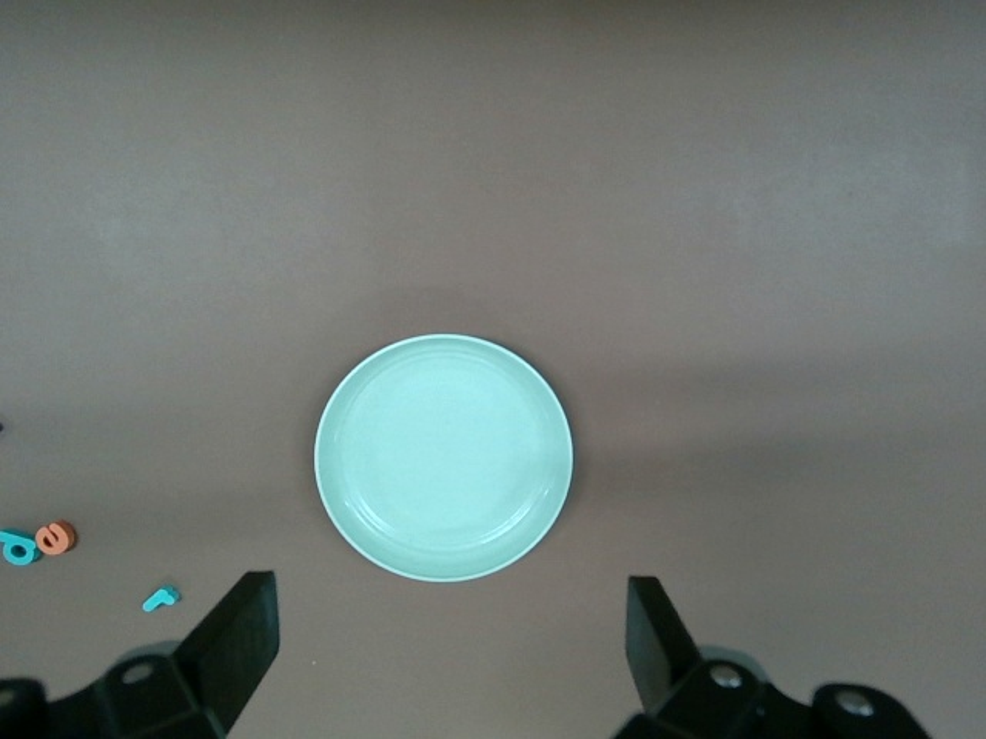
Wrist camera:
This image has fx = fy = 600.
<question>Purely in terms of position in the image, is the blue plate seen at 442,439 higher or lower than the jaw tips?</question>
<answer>higher</answer>
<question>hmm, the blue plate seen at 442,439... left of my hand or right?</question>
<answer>left</answer>
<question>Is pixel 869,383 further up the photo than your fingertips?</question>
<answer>yes</answer>
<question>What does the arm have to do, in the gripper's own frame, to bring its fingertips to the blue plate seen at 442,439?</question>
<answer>2.9 cm to the left, 3.1 cm down, 31.3 cm forward</answer>
